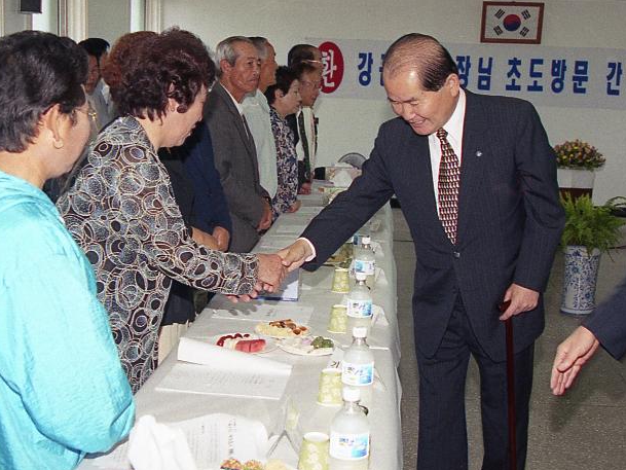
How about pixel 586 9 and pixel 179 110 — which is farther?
pixel 586 9

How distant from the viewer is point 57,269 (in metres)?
1.36

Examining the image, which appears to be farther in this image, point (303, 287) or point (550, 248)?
point (303, 287)

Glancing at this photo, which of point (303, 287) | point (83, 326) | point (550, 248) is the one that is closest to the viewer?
point (83, 326)

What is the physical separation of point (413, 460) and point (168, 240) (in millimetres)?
1775

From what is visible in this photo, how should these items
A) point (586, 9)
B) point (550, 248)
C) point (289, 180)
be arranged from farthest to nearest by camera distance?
point (586, 9)
point (289, 180)
point (550, 248)

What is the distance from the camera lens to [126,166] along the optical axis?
2085 millimetres

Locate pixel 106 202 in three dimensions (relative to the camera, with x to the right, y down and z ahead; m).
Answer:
(-0.51, -0.08, 2.10)

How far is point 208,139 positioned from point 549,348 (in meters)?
2.72

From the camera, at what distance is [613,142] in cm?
1190

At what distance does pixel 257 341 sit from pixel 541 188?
98 cm

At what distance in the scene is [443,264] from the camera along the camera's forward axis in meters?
2.66

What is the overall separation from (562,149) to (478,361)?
262 inches

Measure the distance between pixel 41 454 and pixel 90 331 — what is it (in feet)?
1.01

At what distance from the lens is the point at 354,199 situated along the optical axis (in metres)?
2.89

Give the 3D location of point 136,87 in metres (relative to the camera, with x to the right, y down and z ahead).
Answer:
(-0.45, -0.37, 2.14)

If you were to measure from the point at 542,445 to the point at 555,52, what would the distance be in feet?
29.4

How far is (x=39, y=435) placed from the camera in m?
1.52

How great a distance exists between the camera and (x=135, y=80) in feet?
7.05

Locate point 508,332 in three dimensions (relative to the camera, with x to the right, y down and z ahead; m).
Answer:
(0.60, 0.30, 2.63)

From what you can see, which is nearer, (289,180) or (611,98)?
(289,180)

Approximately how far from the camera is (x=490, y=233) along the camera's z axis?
259 centimetres

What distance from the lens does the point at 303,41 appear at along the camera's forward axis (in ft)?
38.4
